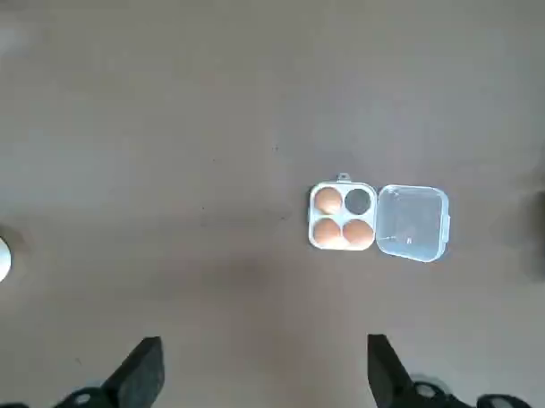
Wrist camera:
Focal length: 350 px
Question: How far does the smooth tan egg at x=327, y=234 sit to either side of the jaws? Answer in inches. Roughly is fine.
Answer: Roughly 3 in to the right for the smooth tan egg at x=327, y=234.

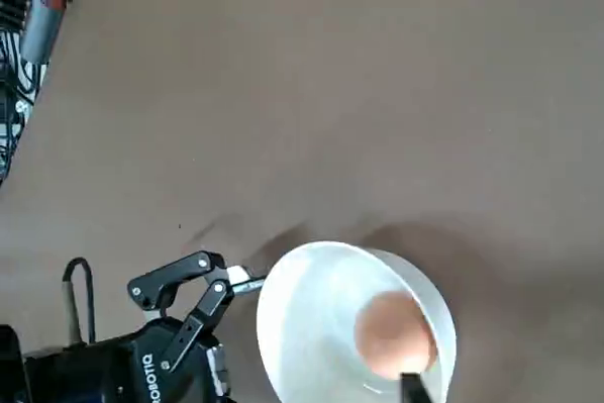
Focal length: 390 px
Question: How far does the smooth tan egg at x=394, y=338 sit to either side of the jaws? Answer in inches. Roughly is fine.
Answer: Roughly 2 in to the right for the smooth tan egg at x=394, y=338.

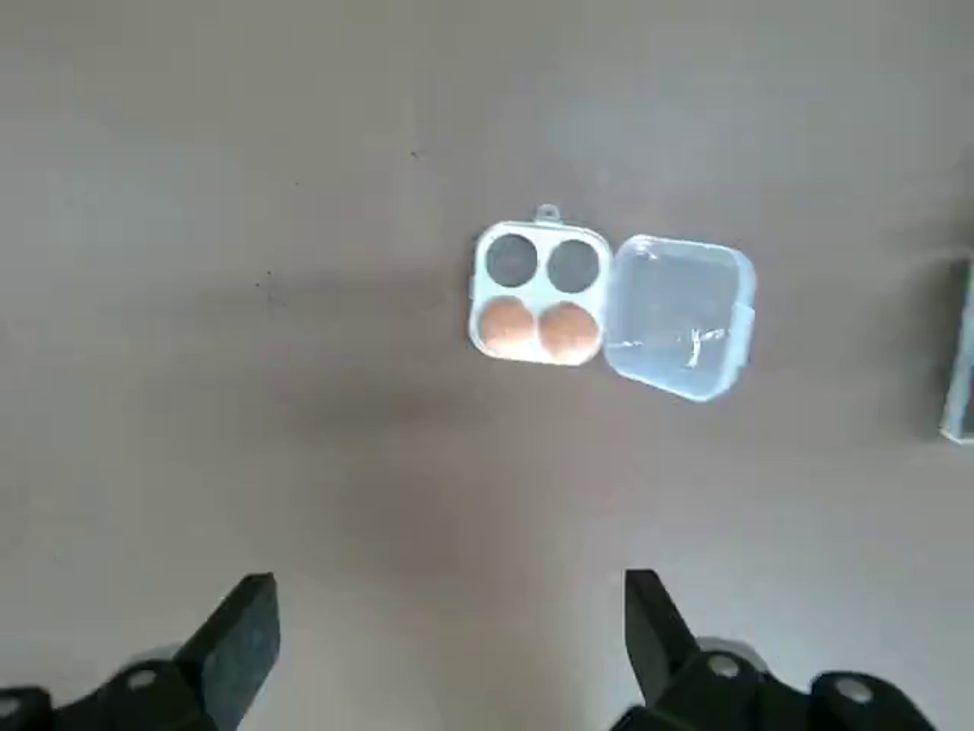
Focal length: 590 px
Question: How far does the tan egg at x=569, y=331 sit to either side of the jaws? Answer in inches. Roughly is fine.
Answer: Roughly 3 in to the right for the tan egg at x=569, y=331.

